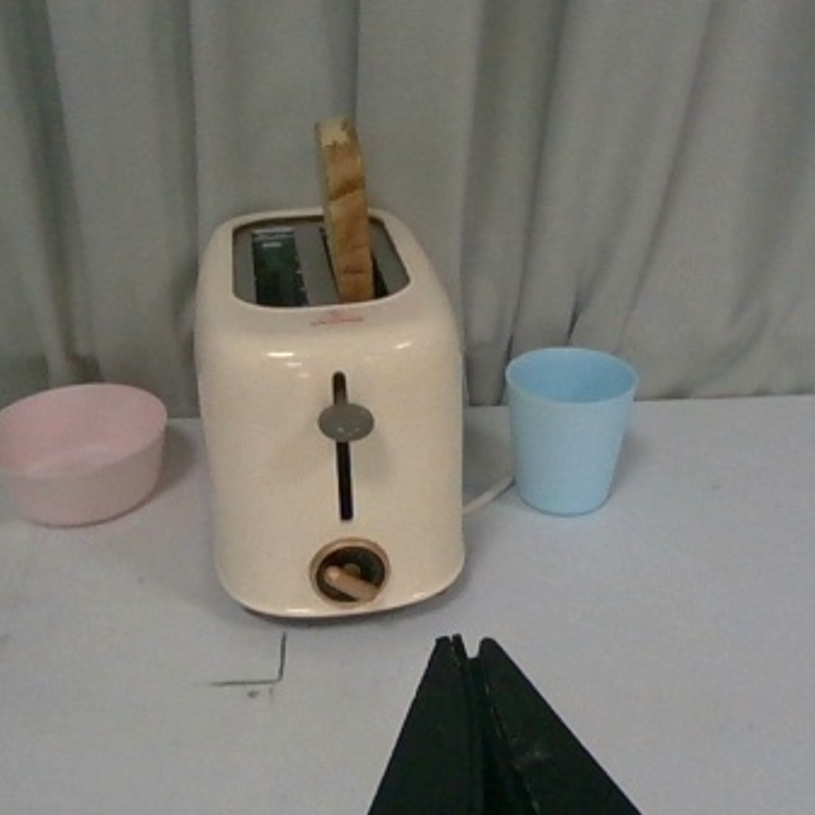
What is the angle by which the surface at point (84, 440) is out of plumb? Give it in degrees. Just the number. 36
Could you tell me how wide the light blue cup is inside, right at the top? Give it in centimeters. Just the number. 7.1
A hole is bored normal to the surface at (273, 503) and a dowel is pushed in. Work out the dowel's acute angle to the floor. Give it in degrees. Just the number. 3
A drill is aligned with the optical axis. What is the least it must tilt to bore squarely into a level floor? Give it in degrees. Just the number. 61
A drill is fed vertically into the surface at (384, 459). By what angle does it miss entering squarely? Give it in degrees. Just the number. 87
